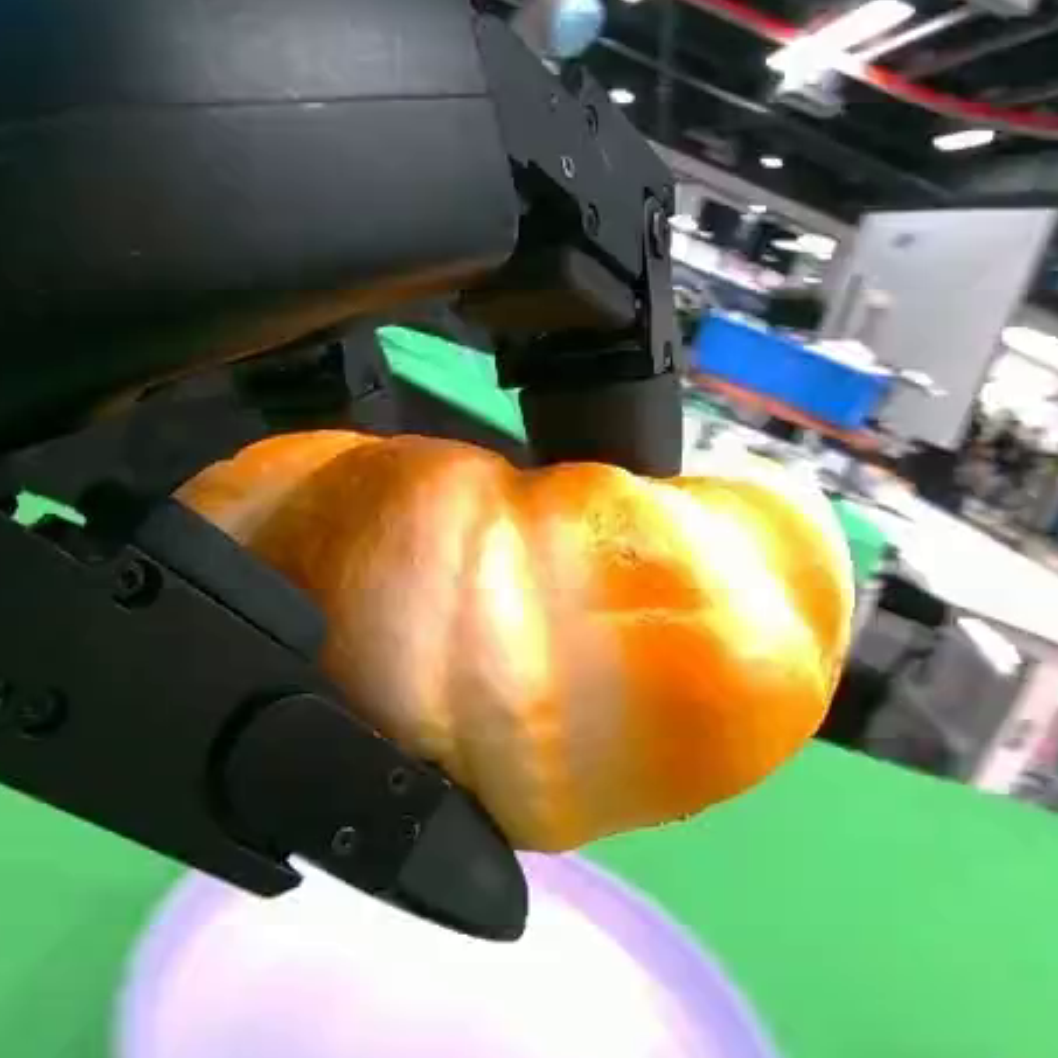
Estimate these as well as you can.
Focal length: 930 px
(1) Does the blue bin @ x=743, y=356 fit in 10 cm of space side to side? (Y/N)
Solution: Y.
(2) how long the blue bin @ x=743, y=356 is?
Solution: 23 cm end to end.
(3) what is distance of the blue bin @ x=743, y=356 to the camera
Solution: The camera is 111 cm from the blue bin @ x=743, y=356.
